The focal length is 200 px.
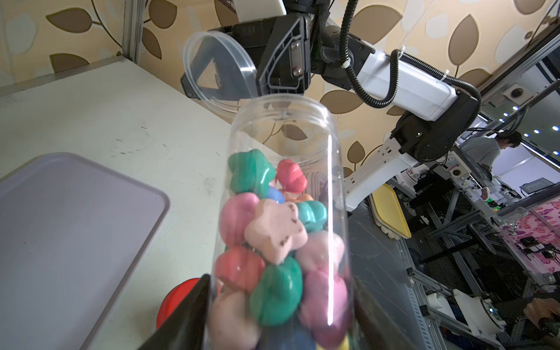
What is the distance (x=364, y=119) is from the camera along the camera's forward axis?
71.6 centimetres

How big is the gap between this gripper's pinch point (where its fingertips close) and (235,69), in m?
0.137

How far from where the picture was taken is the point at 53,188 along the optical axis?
1.078 feet

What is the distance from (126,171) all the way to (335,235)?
48.2cm

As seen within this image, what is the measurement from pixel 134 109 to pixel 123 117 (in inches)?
1.64

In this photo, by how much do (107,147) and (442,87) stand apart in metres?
0.654

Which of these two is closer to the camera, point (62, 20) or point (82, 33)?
point (62, 20)

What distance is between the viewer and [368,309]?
0.228 feet

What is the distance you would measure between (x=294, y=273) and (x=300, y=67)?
0.592 feet

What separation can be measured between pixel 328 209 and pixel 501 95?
856 mm

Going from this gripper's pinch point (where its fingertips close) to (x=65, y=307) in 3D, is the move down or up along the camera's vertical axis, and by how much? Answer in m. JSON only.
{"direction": "down", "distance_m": 0.117}

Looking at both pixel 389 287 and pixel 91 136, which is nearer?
pixel 91 136

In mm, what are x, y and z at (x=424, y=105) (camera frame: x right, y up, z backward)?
(255, 113, -342)

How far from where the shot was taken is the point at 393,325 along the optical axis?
61mm

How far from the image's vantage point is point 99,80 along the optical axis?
1.695 ft

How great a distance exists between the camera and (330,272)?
7.5 cm

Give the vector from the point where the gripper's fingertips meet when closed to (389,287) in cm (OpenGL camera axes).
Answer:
(36.8, -30.2, -55.4)

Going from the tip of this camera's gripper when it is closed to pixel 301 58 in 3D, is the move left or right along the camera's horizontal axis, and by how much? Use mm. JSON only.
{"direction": "right", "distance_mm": 21}

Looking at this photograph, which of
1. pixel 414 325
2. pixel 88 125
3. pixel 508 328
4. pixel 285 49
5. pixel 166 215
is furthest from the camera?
pixel 508 328

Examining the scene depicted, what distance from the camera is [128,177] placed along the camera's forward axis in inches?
15.66

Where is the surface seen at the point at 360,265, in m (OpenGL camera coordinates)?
(0.263, -0.278, -0.635)

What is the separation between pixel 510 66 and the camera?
0.553 m

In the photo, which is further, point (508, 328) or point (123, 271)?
point (508, 328)

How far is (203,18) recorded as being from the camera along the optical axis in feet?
1.948

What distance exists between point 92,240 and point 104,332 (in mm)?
131

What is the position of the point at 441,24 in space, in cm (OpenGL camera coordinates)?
(44.8, 38.6, -53.7)

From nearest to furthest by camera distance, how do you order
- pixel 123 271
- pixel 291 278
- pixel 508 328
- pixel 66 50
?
pixel 291 278 < pixel 123 271 < pixel 66 50 < pixel 508 328
